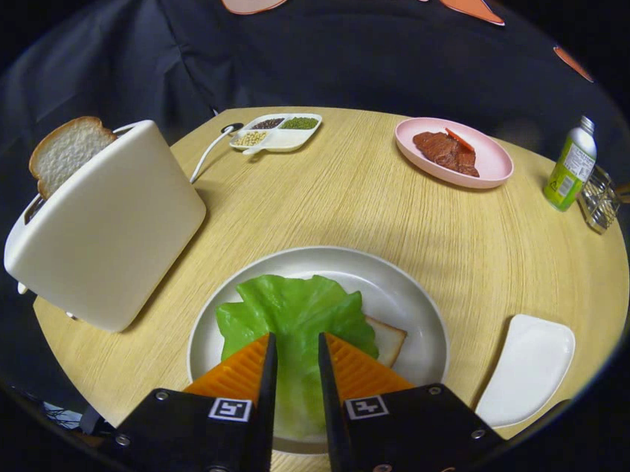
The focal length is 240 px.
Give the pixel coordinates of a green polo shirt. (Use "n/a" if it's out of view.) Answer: n/a
How far does the camera sit from point (277, 293), in centimeters? Number only. Answer: 16.4
Find a round plate and give the pixel. (Use "n/a" if it's out of view.) Answer: (401, 277)
Find a pink plate and give the pixel. (Use "n/a" if it's out of view.) Answer: (486, 162)
Is there a divided dish in this image? Answer: yes
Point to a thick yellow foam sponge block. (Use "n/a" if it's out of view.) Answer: n/a
Give a pixel on the toaster, and its distance along the optical axis in centimeters. (Use "n/a" if it's out of view.) Answer: (111, 225), 15.7 cm
